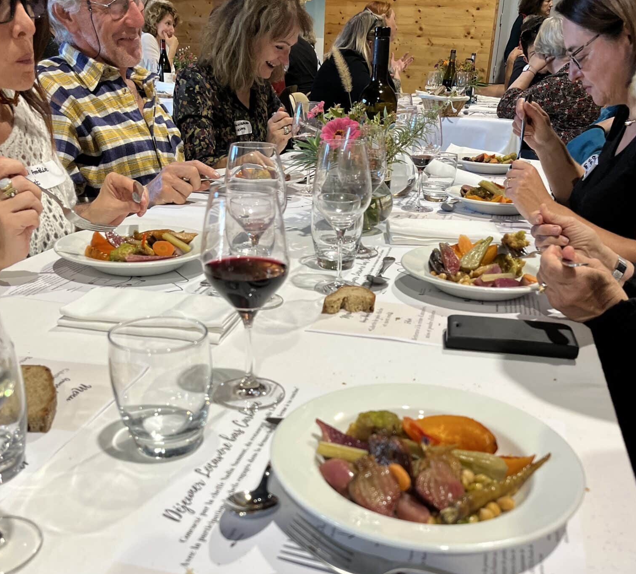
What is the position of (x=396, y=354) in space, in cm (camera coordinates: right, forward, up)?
(12, 87, -10)

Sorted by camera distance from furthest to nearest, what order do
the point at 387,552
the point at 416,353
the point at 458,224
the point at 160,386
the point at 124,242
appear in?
the point at 458,224
the point at 124,242
the point at 416,353
the point at 160,386
the point at 387,552

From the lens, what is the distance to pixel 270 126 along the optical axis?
2.40 metres

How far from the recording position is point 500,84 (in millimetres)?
6576

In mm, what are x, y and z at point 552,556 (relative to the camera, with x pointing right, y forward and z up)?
(203, 506, -232)

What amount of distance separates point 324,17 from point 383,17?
3.62 meters

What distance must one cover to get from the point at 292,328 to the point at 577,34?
53.8 inches

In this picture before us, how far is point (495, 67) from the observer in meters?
7.95

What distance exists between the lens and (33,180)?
4.72ft

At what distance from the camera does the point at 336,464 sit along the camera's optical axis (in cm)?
55

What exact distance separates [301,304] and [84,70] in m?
1.32

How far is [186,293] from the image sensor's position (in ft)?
3.52

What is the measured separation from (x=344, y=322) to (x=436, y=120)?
95 cm

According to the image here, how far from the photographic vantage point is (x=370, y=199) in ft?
3.69

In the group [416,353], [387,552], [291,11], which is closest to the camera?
[387,552]

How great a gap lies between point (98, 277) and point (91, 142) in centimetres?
92

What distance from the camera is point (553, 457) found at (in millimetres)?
566

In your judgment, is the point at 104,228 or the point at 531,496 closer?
the point at 531,496

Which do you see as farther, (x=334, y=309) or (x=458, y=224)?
(x=458, y=224)

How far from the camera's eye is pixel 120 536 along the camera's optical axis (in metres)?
0.52

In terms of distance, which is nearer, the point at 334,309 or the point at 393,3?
the point at 334,309

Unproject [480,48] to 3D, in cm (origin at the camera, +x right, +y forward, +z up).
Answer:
(218, 785, 320)

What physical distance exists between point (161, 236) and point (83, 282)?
0.18m
